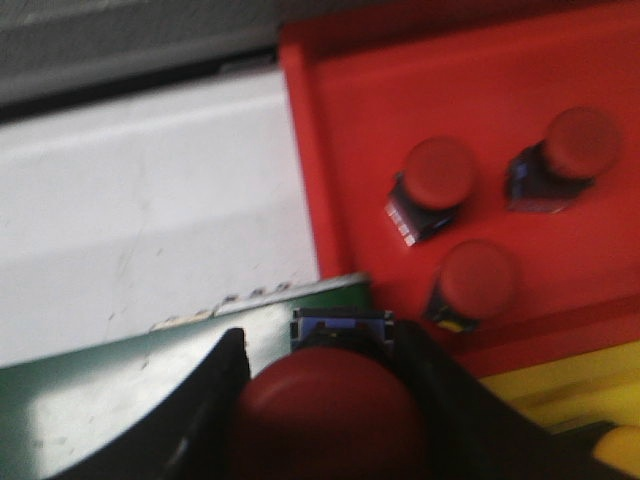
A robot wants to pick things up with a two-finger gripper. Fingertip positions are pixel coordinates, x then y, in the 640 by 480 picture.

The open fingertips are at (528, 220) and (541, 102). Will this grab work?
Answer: Yes

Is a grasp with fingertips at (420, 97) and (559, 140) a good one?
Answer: No

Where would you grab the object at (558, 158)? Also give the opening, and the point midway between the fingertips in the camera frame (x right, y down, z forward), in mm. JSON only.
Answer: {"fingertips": [[519, 129], [603, 199]], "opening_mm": 60, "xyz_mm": [139, -37, 283]}

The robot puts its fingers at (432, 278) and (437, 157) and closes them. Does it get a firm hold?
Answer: No

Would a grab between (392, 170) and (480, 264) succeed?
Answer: No

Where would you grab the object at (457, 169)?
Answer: [[382, 169], [478, 212]]

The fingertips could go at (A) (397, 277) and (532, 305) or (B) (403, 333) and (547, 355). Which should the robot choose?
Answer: A

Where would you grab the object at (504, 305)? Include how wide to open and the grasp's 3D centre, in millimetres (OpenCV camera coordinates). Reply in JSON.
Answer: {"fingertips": [[428, 244], [498, 337]], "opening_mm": 60, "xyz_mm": [78, 33, 266]}

